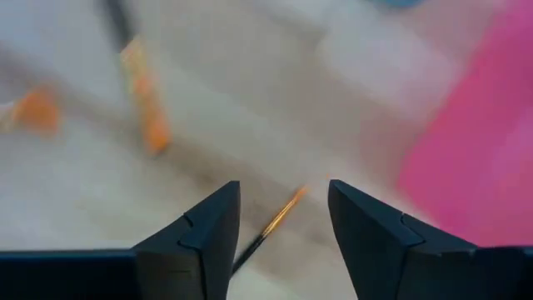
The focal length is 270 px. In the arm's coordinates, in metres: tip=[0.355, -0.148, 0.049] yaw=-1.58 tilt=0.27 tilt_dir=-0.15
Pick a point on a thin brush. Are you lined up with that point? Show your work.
Thin brush: pixel (271, 224)
Spot straight below the gripper: (278, 168)
Offset right in the picture ≈ -0.004 m
Offset up in the picture ≈ -0.036 m
Picture right, in the arm's axes = (cos(yaw), sin(yaw)) = (cos(-1.58), sin(-1.58)) = (-0.009, -1.000)
Picture up, in the arm's axes = (-sin(yaw), cos(yaw)) = (1.000, -0.009)
Move = offset right * picture right + offset up * picture up = -0.004 * (-0.009, -1.000) + (-0.036) * (1.000, -0.009) = (-0.036, 0.004) m
Goal = tip + move = (0.355, -0.148) + (-0.036, 0.004) = (0.319, -0.144) m
Distance to move = sqrt((-0.036)^2 + 0.004^2) = 0.036 m
Lined up (within 0.02 m)? 0.036 >= 0.02, so no
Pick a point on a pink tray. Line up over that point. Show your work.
Pink tray: pixel (479, 142)
Spot straight below the gripper: (278, 168)
Offset right in the picture ≈ 0.132 m
Offset up in the picture ≈ 0.016 m
Picture right, in the arm's axes = (cos(yaw), sin(yaw)) = (cos(-1.58), sin(-1.58)) = (-0.009, -1.000)
Picture up, in the arm's axes = (-sin(yaw), cos(yaw)) = (1.000, -0.009)
Move = offset right * picture right + offset up * picture up = 0.132 * (-0.009, -1.000) + 0.016 * (1.000, -0.009) = (0.015, -0.132) m
Goal = tip + move = (0.355, -0.148) + (0.015, -0.132) = (0.370, -0.280) m
Distance to move = sqrt(0.015^2 + (-0.132)^2) = 0.133 m
Lined up before moving (within 0.02 m)? 0.133 >= 0.02, so no
